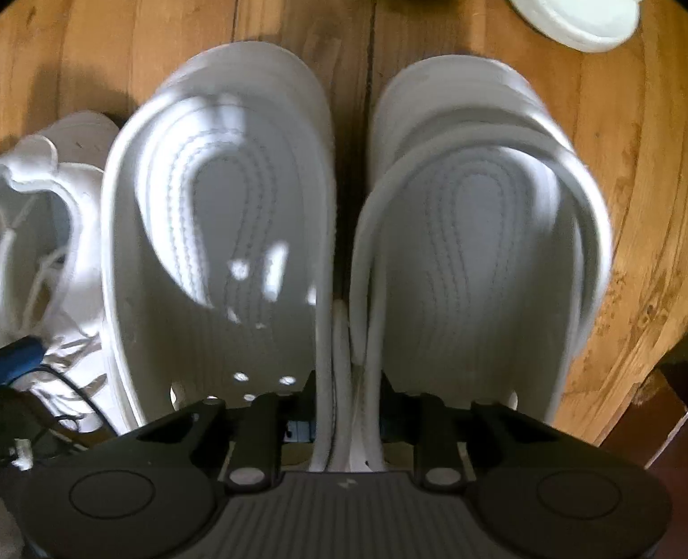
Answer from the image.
pixel (314,65) z distance from camera (centimeters): 16.4
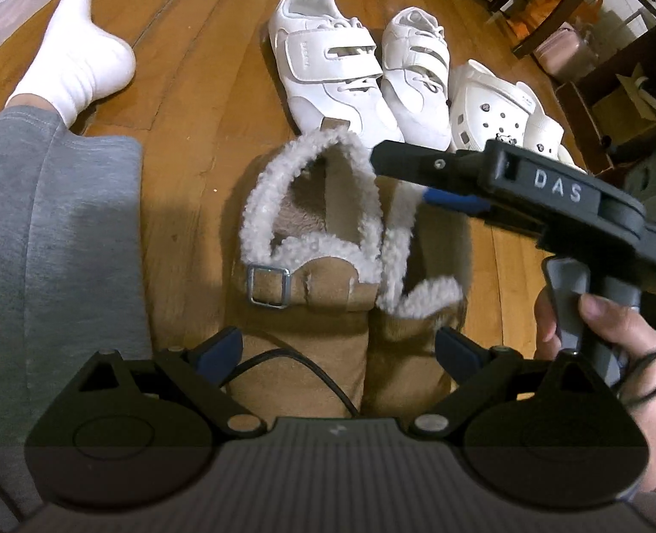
pixel (198,333) z distance from camera (centimeters): 24.1
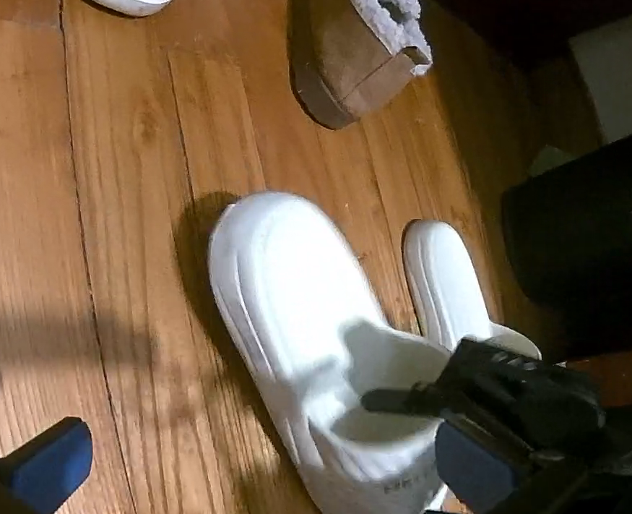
pixel (622,6) z distance from camera (centimeters): 81.2
